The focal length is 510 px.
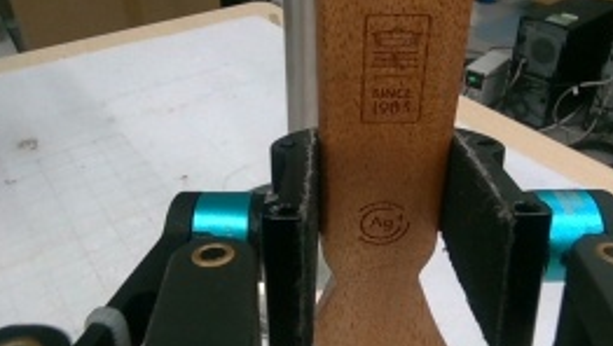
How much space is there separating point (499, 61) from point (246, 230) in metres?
1.810

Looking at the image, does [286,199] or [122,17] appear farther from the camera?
[122,17]

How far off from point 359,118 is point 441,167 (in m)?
0.018

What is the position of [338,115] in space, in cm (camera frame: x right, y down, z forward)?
(0.5, -1.0, 8.5)

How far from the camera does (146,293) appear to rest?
73 mm

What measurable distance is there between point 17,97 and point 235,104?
0.750 feet

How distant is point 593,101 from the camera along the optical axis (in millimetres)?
1562

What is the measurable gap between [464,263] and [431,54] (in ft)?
0.116

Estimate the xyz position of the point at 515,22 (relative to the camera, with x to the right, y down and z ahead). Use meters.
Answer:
(1.058, -0.762, 2.488)

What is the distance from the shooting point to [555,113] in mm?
1611

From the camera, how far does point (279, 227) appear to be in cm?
7.1

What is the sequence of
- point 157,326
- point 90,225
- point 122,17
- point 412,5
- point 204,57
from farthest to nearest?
point 122,17
point 204,57
point 90,225
point 412,5
point 157,326

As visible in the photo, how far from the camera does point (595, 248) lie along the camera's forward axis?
2.57 inches

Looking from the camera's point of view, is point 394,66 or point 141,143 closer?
point 394,66

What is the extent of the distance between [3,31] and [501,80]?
6.677 feet

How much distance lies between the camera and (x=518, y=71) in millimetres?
1618

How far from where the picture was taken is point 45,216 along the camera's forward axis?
37.9cm

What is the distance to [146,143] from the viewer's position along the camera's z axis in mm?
456

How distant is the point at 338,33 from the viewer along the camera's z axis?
0.259ft

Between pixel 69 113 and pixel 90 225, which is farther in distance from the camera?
pixel 69 113

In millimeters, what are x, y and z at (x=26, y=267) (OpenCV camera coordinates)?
(-180, 61, 338)

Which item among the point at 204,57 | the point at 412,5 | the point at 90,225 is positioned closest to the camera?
the point at 412,5

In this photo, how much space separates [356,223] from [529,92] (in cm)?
170.2
